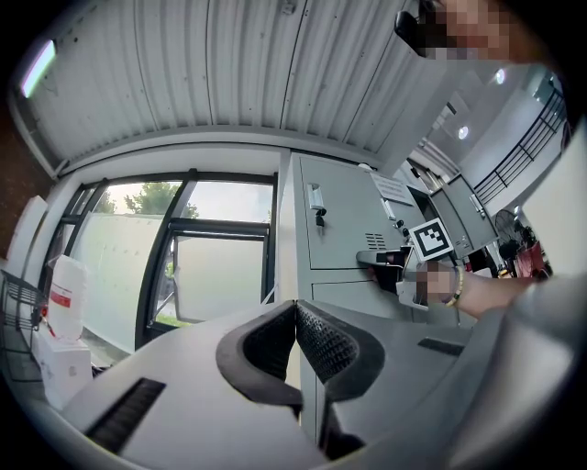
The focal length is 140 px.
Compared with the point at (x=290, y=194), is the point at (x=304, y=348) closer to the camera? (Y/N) Y
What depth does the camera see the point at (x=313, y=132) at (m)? 1.33 m
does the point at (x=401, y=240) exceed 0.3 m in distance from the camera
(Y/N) Y
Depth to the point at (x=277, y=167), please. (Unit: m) 1.39 m
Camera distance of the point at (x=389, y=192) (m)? 0.51 m
